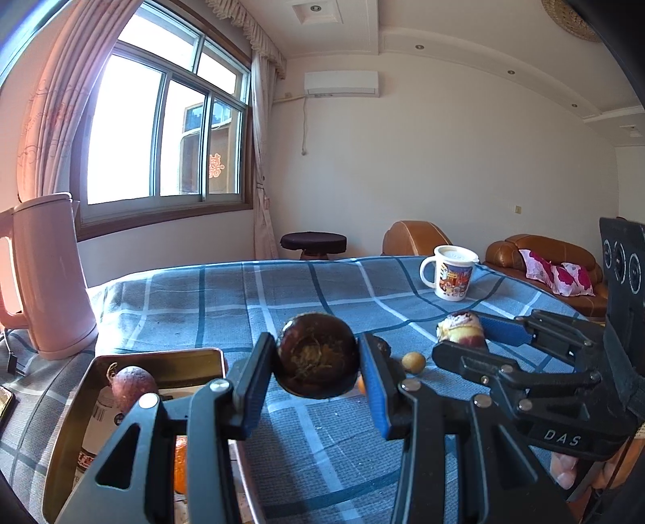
The image puts the point at column 496, row 205 at a depth of 7 ft.
Checking the point at column 364, row 346 against the point at column 242, row 199, the one with less depth is the point at column 364, row 346.
Of the point at column 131, row 319 and the point at column 301, row 139, the camera is closer to the point at column 131, row 319.
From the look of it, the point at column 187, row 239 is 5 ft from the camera.
The estimated distance from the point at column 496, row 205 to the point at column 187, row 239 is 10 ft.
The depth at the point at column 167, row 261 is 4 ft.
distance from the point at column 167, row 261 to the point at column 131, row 319 is roughly 4 ft
